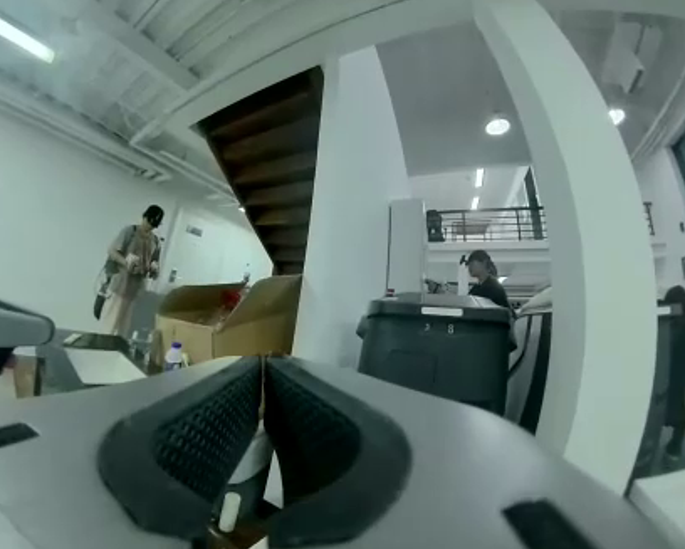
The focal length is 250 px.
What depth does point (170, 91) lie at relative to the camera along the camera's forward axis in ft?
4.905

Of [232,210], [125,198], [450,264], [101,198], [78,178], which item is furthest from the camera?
[450,264]

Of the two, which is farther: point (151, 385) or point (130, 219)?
point (130, 219)

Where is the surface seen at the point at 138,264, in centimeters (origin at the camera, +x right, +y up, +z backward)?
(-176.9, 2.0, -176.6)

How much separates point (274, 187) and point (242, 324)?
1.797m

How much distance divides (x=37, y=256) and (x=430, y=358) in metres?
3.331

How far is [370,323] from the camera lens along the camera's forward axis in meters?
1.025

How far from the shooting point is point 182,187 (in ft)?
9.703

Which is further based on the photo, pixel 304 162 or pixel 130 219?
pixel 130 219

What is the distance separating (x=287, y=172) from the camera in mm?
2076

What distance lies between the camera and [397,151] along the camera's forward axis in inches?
108.40

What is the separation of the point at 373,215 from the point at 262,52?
1.262 meters

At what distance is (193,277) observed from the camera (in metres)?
3.364

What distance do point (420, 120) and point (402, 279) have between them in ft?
14.295

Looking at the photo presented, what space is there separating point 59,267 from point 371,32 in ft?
11.386

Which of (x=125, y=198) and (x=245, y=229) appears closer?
(x=125, y=198)

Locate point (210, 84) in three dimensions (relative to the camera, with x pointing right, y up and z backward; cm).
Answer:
(-86.1, 132.7, -128.3)

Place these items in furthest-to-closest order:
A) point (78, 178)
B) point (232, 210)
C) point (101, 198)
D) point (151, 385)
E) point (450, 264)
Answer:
point (450, 264) → point (232, 210) → point (101, 198) → point (78, 178) → point (151, 385)

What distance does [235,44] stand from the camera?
46.52 inches

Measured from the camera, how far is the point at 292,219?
2491 mm

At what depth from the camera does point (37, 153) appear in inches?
45.55

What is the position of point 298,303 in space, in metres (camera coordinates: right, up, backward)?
(-0.217, -0.146, -1.267)

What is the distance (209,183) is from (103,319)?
204.9 cm
